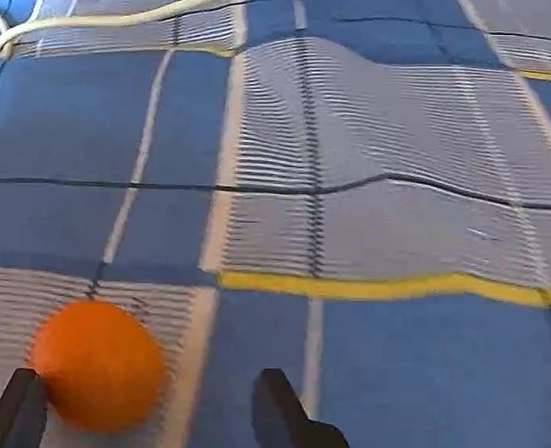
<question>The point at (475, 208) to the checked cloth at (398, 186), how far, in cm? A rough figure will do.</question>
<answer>about 3 cm</answer>
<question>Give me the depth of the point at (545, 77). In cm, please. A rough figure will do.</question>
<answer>about 26 cm</answer>
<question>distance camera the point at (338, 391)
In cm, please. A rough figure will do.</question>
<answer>about 14 cm</answer>
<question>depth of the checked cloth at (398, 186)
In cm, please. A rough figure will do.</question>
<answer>about 20 cm</answer>
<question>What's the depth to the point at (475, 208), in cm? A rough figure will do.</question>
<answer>about 19 cm</answer>
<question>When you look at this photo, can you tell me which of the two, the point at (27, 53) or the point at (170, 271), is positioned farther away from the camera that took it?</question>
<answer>the point at (27, 53)</answer>
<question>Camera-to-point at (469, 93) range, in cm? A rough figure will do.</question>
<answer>about 25 cm</answer>
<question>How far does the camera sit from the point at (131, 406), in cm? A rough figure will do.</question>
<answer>about 12 cm</answer>
